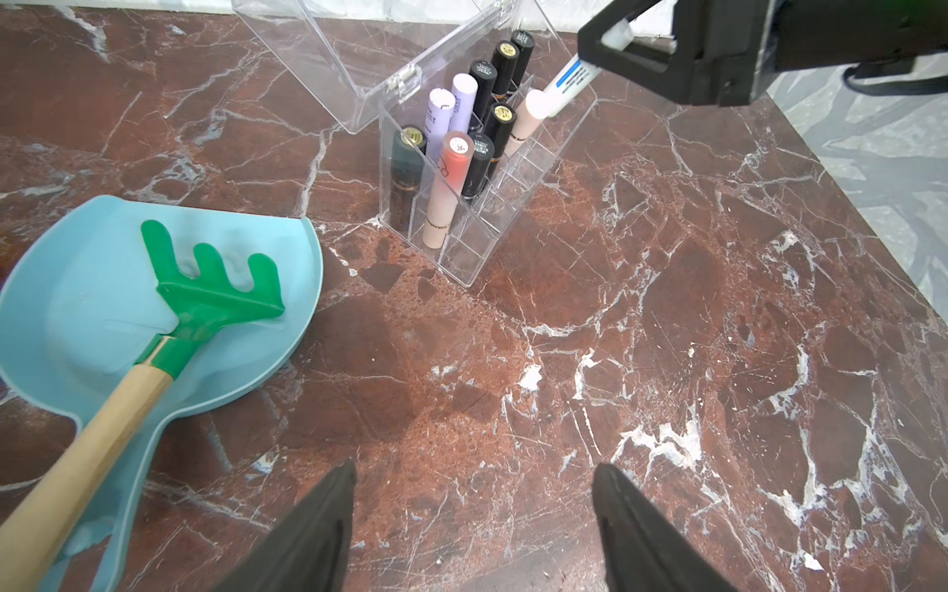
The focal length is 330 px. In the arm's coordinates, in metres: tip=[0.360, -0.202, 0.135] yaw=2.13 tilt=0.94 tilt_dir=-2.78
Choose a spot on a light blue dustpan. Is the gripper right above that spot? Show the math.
Light blue dustpan: pixel (84, 311)
Where the gripper would land: (420, 473)
Error right in the image ≈ -0.197 m
Error up in the image ≈ 0.080 m
Image right, in the arm's axes = (cos(yaw), sin(yaw)) = (cos(2.13), sin(2.13)) = (-0.531, 0.848)
Image up, in the arm's axes = (-sin(yaw), cos(yaw)) = (-0.848, -0.531)
Move = error right × image right + error up × image up = -0.197 × (-0.531, 0.848) + 0.080 × (-0.848, -0.531) = (0.037, -0.210) m
Target = tip + move = (0.360, -0.202) + (0.037, -0.210) = (0.397, -0.412) m
Length of the move = √(0.037² + (-0.210)²) = 0.213 m
Lined up (within 0.02 m)? 0.213 ≥ 0.02, so no
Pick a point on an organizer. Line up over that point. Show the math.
Organizer: pixel (370, 66)
Where the gripper would land: (420, 473)
Error right in the image ≈ -0.071 m
Error up in the image ≈ 0.330 m
Image right, in the arm's axes = (cos(yaw), sin(yaw)) = (cos(2.13), sin(2.13)) = (-0.531, 0.848)
Image up, in the arm's axes = (-sin(yaw), cos(yaw)) = (-0.848, -0.531)
Move = error right × image right + error up × image up = -0.071 × (-0.531, 0.848) + 0.330 × (-0.848, -0.531) = (-0.242, -0.235) m
Target = tip + move = (0.360, -0.202) + (-0.242, -0.235) = (0.118, -0.437) m
Length of the move = √((-0.242)² + (-0.235)²) = 0.337 m
Lined up before moving (within 0.02 m)? 0.337 ≥ 0.02, so no
